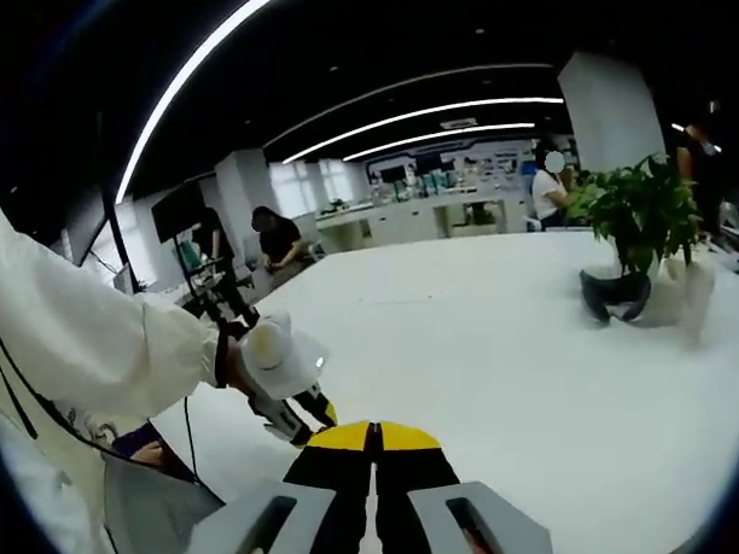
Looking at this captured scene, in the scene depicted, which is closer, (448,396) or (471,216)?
(448,396)

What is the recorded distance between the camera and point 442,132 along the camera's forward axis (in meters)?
4.07

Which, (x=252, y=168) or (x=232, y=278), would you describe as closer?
(x=232, y=278)

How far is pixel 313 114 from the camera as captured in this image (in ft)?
10.36

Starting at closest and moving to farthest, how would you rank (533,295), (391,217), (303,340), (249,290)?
1. (303,340)
2. (533,295)
3. (249,290)
4. (391,217)

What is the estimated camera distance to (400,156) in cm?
450.9

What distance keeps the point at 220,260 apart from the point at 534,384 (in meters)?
2.50

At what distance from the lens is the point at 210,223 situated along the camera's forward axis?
2137mm

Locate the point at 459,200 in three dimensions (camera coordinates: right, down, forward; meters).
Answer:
(0.928, -0.805, 2.461)

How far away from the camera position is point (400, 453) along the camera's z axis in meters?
0.07

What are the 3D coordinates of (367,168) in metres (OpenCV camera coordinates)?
(-0.039, -2.161, 4.735)

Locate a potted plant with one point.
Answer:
(641,210)

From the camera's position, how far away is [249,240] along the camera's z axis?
9.290ft

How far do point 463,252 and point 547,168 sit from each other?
1244mm

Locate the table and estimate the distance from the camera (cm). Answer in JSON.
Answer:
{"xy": [504, 350], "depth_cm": 37.2}

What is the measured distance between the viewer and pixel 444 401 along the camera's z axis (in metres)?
0.31

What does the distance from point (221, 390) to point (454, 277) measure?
0.67 metres

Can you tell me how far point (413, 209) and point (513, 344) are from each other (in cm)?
245.4

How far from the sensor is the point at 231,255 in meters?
2.29
